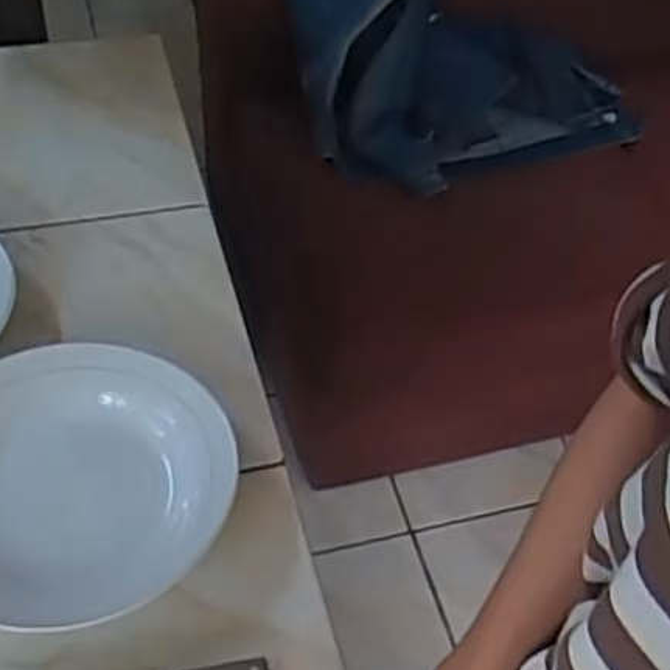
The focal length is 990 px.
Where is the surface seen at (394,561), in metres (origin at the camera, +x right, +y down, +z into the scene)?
(0.089, 0.339, 1.469)

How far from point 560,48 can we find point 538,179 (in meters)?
0.29

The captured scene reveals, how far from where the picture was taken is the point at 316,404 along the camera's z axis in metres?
1.28

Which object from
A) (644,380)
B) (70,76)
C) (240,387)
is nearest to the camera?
(644,380)

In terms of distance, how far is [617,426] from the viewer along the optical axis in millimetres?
465

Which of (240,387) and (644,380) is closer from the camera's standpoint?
(644,380)

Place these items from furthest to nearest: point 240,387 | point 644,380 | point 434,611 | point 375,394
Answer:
point 434,611
point 375,394
point 240,387
point 644,380

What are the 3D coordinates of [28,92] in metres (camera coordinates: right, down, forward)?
(-0.315, -0.250, 1.028)

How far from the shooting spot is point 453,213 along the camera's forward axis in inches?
60.89

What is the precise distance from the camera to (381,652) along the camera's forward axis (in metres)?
1.43

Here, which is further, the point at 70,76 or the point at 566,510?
the point at 70,76

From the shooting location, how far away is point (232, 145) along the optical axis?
1477 millimetres

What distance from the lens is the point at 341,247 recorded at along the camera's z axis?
155.1 cm

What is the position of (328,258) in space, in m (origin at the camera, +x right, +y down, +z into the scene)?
(-0.009, -0.121, 1.558)

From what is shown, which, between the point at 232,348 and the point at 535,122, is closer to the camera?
the point at 232,348

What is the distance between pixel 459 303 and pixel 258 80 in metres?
0.49

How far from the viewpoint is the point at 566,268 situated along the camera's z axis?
162.0 cm

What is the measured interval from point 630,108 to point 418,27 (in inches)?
14.06

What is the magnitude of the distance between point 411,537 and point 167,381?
0.82m

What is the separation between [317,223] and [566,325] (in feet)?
1.43

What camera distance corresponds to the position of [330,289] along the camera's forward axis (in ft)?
5.21

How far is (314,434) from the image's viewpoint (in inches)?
52.68

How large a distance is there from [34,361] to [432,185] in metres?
0.87
